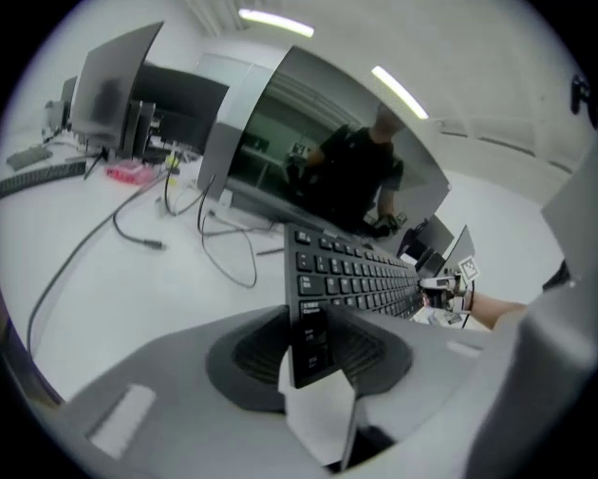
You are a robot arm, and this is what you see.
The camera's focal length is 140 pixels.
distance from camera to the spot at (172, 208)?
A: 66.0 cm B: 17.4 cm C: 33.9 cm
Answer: C
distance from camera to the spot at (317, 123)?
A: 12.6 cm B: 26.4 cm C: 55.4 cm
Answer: B
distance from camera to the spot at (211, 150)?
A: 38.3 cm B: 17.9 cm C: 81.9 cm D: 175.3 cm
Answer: A
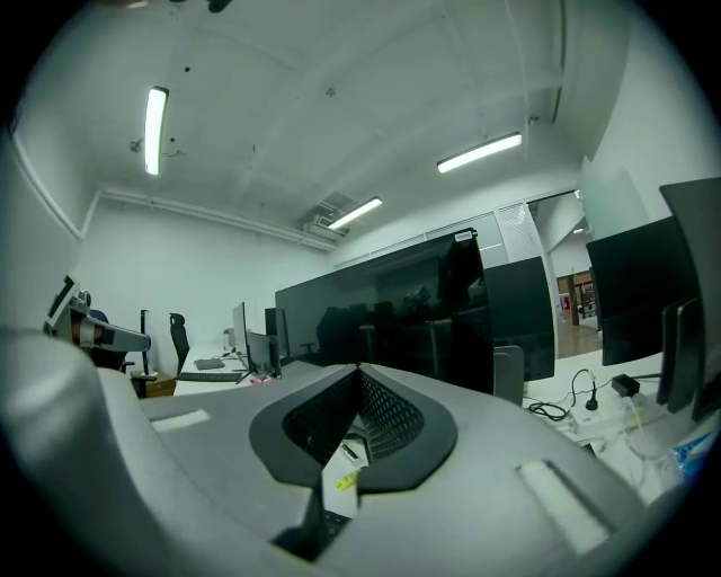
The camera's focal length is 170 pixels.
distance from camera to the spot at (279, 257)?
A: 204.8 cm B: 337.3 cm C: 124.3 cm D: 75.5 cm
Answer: B
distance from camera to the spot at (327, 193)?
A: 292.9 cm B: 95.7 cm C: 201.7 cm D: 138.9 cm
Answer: A
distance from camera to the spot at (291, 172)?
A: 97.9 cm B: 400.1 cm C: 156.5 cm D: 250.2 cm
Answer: D
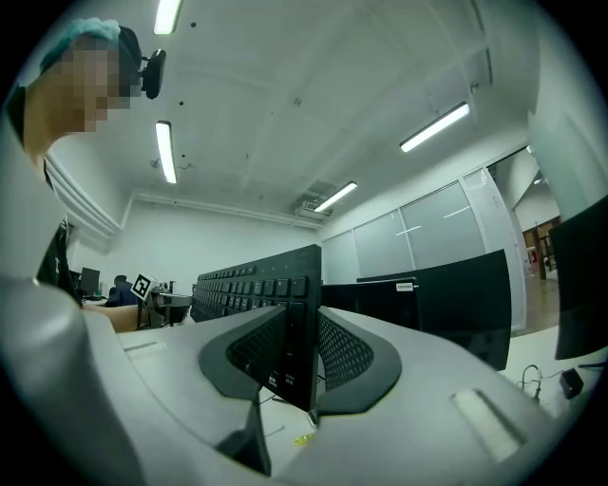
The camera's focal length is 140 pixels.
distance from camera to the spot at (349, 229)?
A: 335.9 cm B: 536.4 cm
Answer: A
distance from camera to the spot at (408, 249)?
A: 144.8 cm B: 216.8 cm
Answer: B
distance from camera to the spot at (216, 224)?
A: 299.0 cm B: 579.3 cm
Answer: A
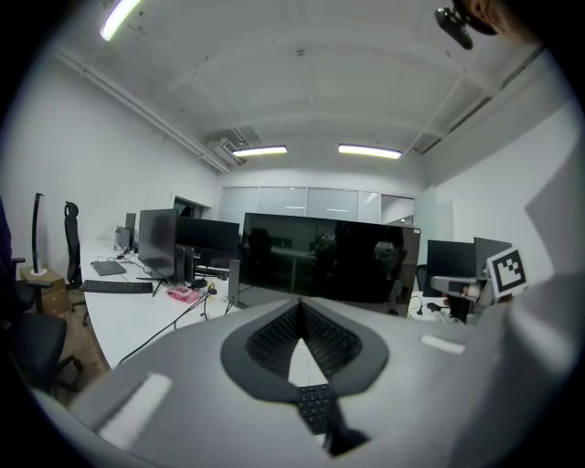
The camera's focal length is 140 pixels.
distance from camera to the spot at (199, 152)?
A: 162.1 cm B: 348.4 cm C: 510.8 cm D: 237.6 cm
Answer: D
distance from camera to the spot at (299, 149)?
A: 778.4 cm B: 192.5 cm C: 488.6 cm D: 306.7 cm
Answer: D
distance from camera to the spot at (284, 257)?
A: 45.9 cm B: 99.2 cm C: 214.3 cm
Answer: A
